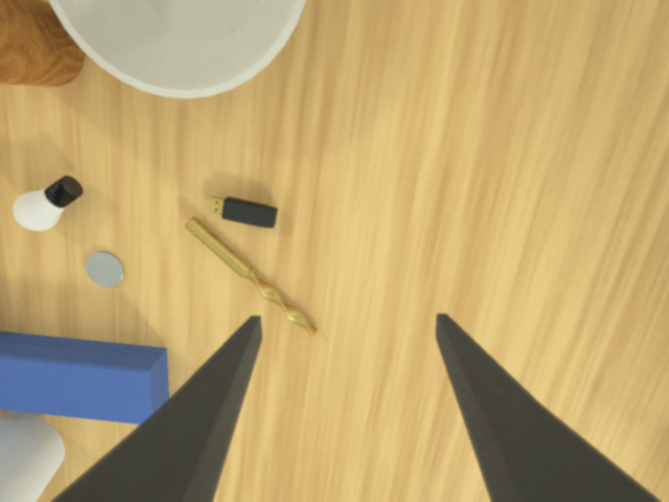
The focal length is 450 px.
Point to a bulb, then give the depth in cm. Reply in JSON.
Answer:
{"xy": [46, 204], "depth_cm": 21.3}

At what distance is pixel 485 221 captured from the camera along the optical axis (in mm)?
220

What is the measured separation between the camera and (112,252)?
0.237 meters

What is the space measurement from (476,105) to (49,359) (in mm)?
247

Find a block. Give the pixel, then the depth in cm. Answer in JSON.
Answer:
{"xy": [82, 378], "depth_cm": 23.4}

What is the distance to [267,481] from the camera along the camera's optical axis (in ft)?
0.920

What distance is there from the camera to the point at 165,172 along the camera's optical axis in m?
0.221

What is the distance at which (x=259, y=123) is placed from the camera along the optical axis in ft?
0.694

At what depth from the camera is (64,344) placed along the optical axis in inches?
9.72

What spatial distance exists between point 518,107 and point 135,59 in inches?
6.59

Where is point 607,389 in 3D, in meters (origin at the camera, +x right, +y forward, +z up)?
(0.150, 0.246, -0.076)

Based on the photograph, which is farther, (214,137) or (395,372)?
(395,372)

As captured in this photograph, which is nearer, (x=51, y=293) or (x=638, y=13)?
(x=638, y=13)

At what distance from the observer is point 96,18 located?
18.1 centimetres

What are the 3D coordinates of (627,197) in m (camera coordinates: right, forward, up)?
(0.139, 0.213, 0.026)

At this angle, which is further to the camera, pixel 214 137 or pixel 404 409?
pixel 404 409

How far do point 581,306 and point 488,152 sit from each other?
9.6 centimetres

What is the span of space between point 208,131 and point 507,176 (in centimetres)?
14.4

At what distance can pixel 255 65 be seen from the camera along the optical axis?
0.170m

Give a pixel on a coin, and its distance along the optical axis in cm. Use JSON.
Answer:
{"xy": [105, 269], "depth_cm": 23.8}

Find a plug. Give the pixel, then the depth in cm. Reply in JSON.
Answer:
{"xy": [245, 211], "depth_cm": 21.7}
